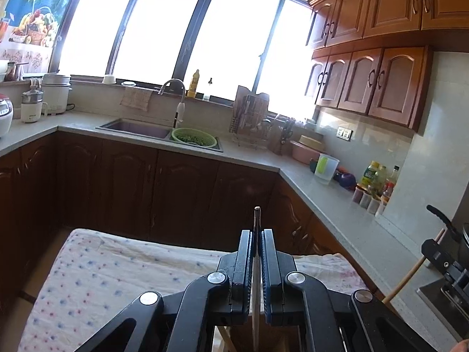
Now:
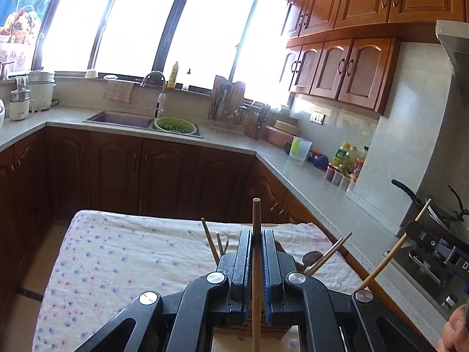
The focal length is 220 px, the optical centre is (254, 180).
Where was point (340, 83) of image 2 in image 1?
[370, 96]
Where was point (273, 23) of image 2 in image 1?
[298, 33]
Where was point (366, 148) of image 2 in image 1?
[396, 168]
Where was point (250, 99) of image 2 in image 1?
[274, 112]
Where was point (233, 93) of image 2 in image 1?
[256, 105]
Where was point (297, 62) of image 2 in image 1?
[324, 74]
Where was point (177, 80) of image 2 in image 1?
[197, 89]
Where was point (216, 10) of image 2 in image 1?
[239, 17]
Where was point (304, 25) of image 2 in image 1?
[330, 34]
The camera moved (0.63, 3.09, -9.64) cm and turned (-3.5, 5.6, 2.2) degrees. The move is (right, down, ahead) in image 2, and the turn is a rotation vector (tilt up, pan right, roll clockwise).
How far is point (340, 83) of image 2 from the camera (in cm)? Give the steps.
Same point in image 1: (370, 96)
Lens distortion: too large to triangulate
Estimated depth ≈ 111.4 cm
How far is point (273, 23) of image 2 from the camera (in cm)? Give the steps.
Same point in image 1: (298, 33)
Lens distortion: too large to triangulate
Estimated depth ≈ 174.3 cm
